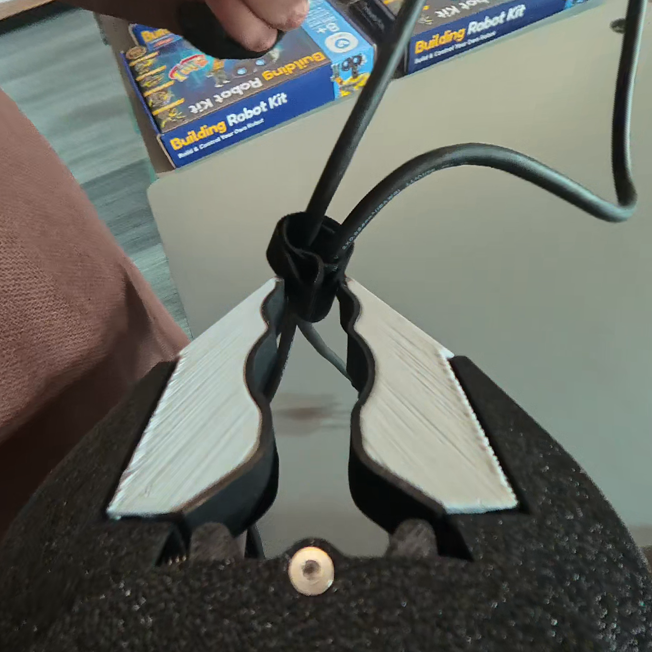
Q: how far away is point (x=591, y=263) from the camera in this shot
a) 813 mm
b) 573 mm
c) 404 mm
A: c) 404 mm
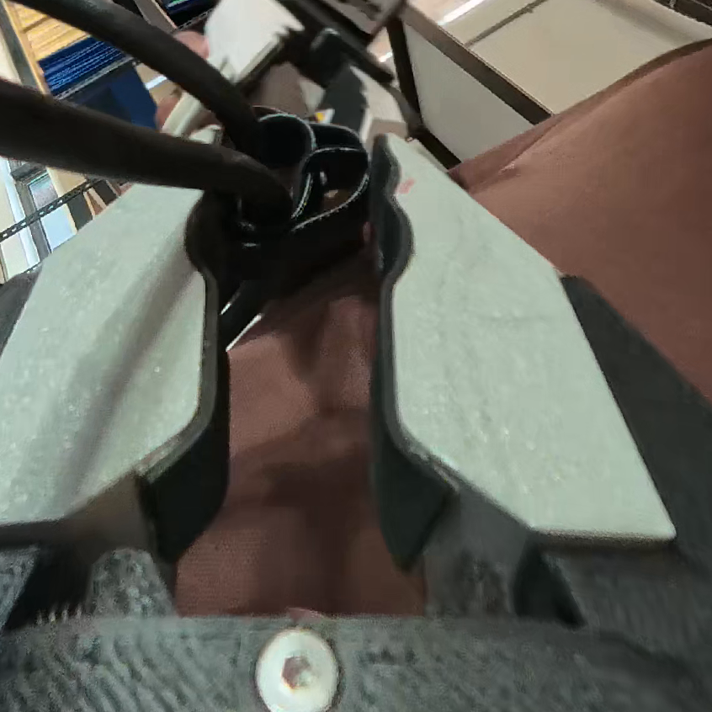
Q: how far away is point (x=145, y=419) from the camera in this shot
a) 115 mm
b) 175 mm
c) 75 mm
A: c) 75 mm
